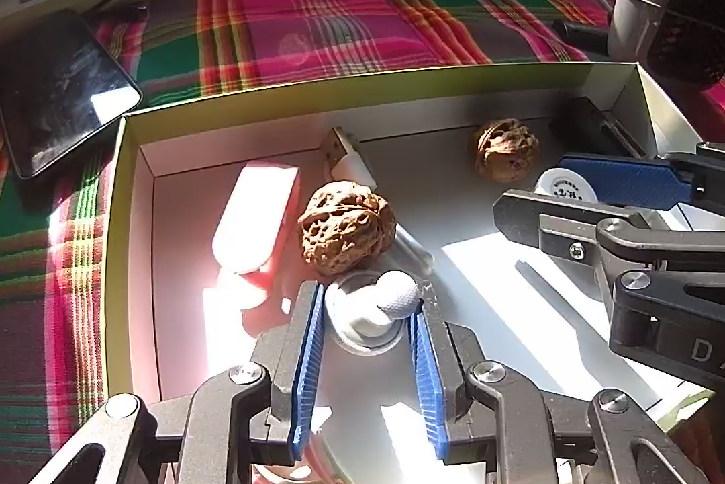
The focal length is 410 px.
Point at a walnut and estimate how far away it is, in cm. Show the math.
Pixel: (348, 223)
Opposite edges: (302, 243), (387, 203)
Size in pixels = √((387 - 302)² + (243 - 203)²) = 94 px
Real size ≈ 2.8 cm
Depth = focal length × real size / size in pixels = 410 × 2.8 / 94 = 12.2 cm
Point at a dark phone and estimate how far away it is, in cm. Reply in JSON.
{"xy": [61, 89], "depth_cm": 17.4}
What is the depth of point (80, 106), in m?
0.167
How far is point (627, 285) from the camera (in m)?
0.072
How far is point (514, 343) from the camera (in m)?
0.126
